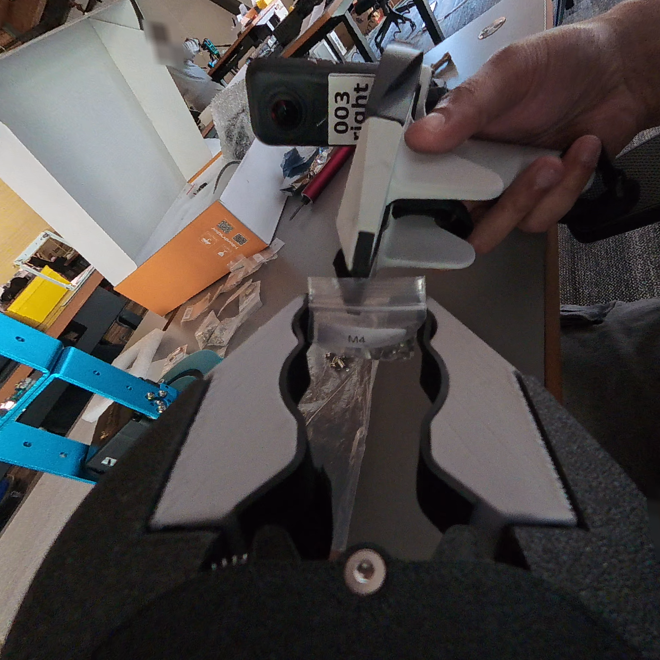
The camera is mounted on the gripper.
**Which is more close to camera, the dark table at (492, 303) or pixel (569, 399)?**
The dark table at (492, 303)

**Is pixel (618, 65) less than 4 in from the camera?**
No

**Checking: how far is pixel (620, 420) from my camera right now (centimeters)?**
26.7 cm

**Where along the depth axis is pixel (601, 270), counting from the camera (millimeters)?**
946 mm

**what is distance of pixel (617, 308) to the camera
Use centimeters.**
33.1 cm

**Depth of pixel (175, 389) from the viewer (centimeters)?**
26.2 cm

